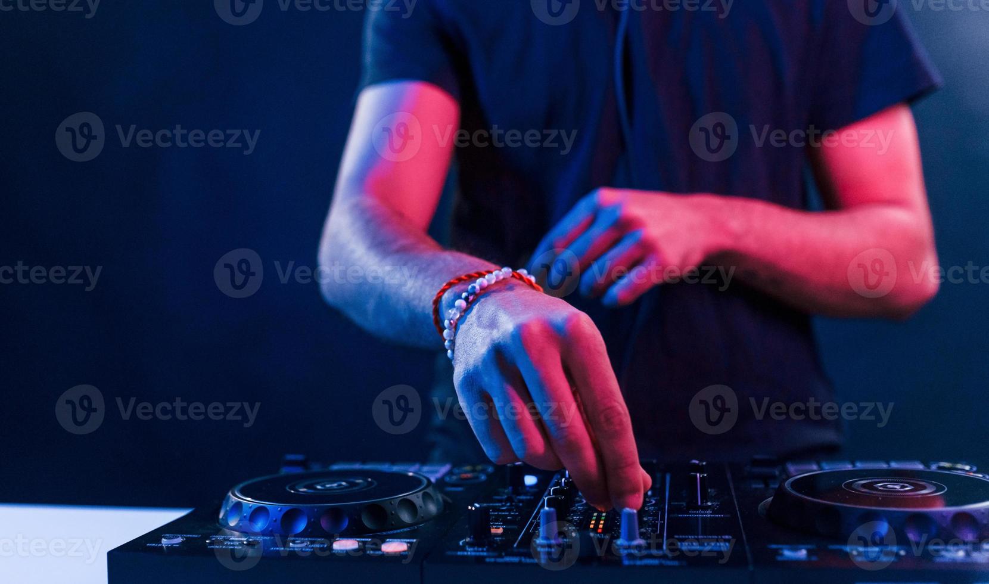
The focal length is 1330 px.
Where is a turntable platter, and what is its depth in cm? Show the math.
Location: (330, 503)
Opposite edges: (221, 509), (441, 497)
Size in pixels = sqrt((441 - 221)**2 + (509 - 497)**2) = 220 px
Actual size ~ 12.9 cm
Distance = focal length * actual size / size in pixels = 1330 * 12.9 / 220 = 78.0 cm
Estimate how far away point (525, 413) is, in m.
0.781
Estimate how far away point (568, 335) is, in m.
0.764
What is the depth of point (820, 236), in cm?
112.9
